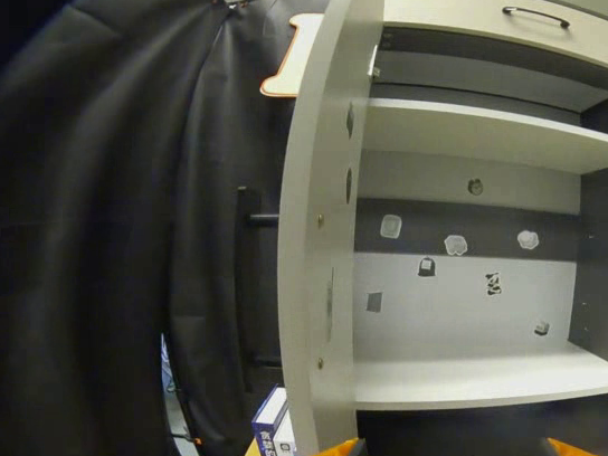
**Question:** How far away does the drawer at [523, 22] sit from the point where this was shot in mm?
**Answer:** It's 400 mm away.

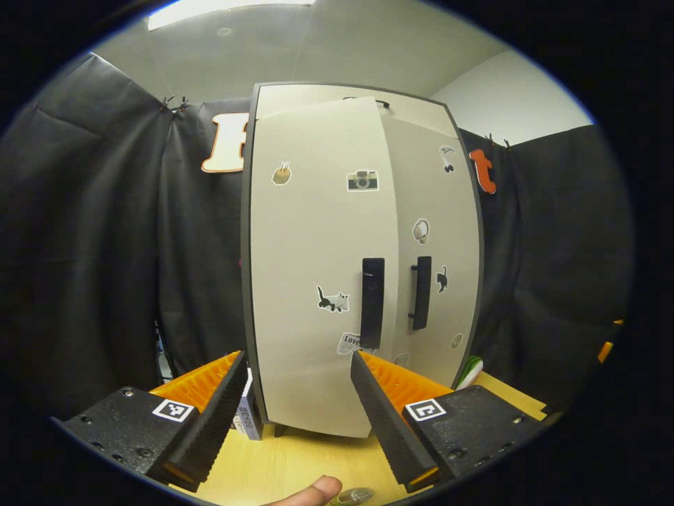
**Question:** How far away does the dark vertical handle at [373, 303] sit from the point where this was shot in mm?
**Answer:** It's 268 mm away.

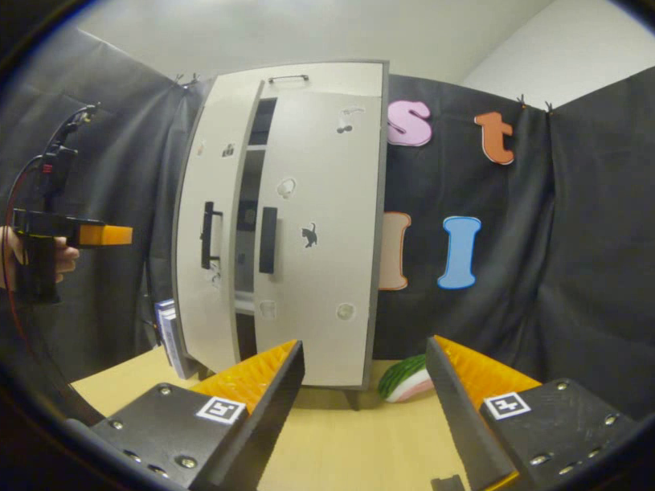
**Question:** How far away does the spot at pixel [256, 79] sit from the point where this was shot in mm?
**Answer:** It's 582 mm away.

